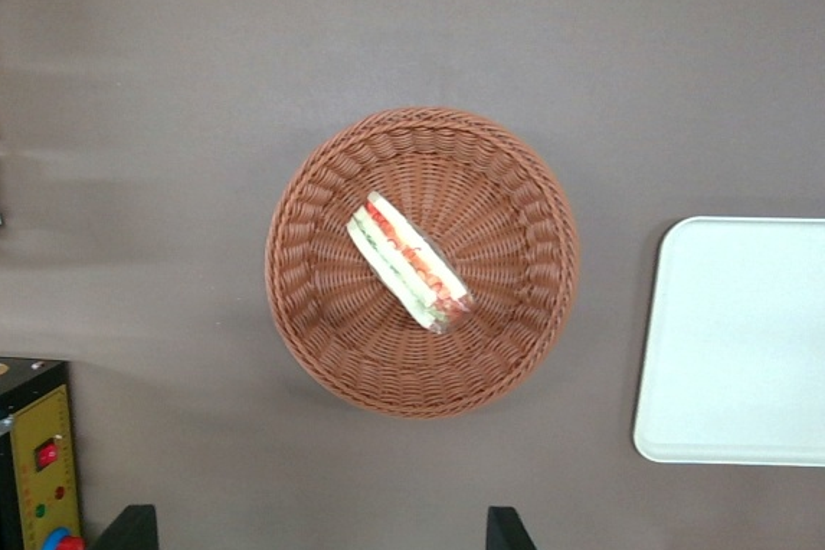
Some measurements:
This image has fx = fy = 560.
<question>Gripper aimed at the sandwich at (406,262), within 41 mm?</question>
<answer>No.</answer>
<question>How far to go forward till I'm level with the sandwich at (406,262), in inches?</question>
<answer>13.2</answer>
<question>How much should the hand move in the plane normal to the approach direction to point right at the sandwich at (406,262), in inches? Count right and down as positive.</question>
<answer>1.9, -2.4</answer>
